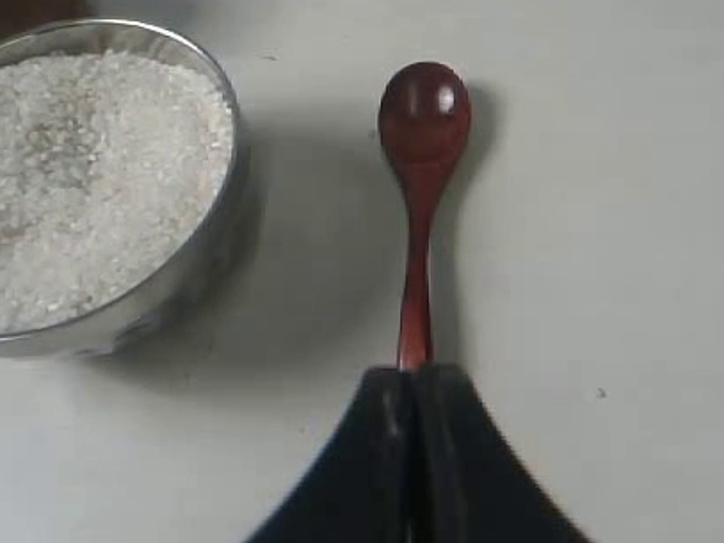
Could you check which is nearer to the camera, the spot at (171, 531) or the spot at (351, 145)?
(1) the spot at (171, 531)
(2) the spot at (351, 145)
1
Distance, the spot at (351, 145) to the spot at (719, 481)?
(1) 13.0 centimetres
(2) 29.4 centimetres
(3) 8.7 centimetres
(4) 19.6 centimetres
4
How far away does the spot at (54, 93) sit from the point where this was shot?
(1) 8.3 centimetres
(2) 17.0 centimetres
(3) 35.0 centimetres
3
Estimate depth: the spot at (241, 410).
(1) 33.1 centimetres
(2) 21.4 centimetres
1
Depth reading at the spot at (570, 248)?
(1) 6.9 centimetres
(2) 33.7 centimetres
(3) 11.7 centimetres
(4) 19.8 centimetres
2
